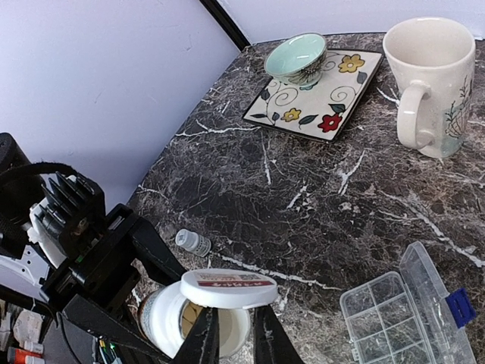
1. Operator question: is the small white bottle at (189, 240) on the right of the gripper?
No.
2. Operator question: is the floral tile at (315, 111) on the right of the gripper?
Yes.
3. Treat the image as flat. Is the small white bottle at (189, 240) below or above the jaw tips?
The small white bottle at (189, 240) appears above the jaw tips in the image.
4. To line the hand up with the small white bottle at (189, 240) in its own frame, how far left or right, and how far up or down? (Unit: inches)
Shift 2.5 inches left and 5.4 inches down.
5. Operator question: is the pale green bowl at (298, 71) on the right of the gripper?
Yes.
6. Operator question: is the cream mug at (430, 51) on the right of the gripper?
Yes.
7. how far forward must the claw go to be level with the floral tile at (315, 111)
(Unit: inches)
Approx. 13.3 inches.
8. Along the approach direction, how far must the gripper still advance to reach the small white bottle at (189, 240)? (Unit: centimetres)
I'd say 22.1 centimetres.
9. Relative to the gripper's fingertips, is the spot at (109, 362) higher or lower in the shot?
In the shot, the spot at (109, 362) appears lower than the gripper's fingertips.
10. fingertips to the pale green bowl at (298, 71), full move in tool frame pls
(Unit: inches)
Move the gripper 3.8 inches right, 3.3 inches up and 13.5 inches forward.
